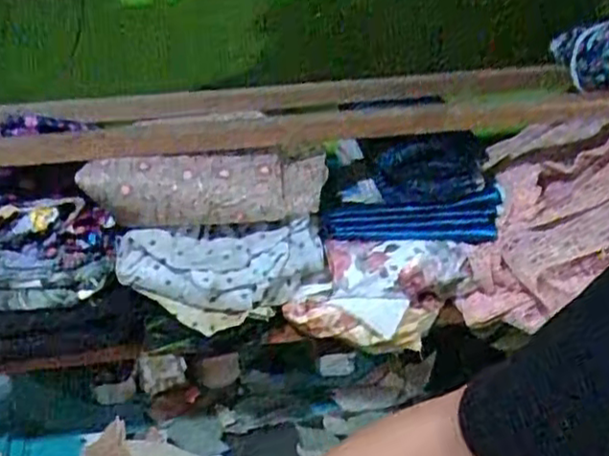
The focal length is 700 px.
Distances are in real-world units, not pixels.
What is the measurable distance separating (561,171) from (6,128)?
58.8 centimetres

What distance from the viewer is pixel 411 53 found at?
2.732ft

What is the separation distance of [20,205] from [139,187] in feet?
0.425

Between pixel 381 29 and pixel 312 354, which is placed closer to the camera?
pixel 381 29

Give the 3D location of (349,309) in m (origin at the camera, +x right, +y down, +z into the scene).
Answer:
(0.048, 0.087, 0.744)

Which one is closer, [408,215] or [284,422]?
[408,215]

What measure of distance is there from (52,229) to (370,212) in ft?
1.100

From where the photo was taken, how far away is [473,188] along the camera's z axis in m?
0.768

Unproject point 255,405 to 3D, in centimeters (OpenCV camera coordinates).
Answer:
(-7.2, 26.0, 101.7)

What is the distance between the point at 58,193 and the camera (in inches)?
27.32

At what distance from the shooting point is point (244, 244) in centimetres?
71.9

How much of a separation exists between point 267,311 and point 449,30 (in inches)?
16.68

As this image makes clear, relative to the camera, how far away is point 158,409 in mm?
1079

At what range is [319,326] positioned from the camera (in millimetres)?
741

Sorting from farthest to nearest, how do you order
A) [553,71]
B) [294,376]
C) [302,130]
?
1. [294,376]
2. [553,71]
3. [302,130]

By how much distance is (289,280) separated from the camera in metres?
0.720

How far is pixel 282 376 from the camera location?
1064 mm

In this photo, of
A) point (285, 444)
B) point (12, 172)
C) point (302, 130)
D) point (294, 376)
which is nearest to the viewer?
point (12, 172)

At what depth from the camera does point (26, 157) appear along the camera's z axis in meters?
0.680

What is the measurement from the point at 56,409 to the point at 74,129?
0.522 m

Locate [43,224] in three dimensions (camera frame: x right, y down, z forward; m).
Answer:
(-0.269, -0.003, 0.714)

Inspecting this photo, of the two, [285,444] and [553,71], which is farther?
[285,444]

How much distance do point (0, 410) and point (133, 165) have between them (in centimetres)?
53.4
